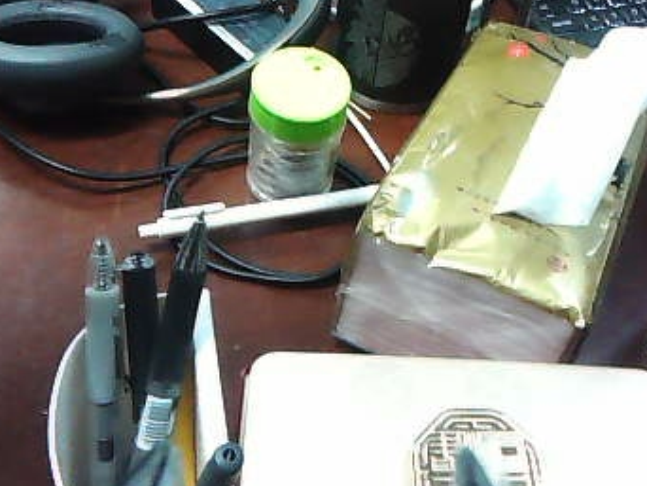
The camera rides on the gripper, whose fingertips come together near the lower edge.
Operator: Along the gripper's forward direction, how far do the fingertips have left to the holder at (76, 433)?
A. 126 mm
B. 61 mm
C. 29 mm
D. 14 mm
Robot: A
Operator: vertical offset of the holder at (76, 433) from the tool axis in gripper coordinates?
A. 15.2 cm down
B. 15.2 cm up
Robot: A
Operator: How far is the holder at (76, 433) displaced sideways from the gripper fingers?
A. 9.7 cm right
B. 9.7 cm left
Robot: B
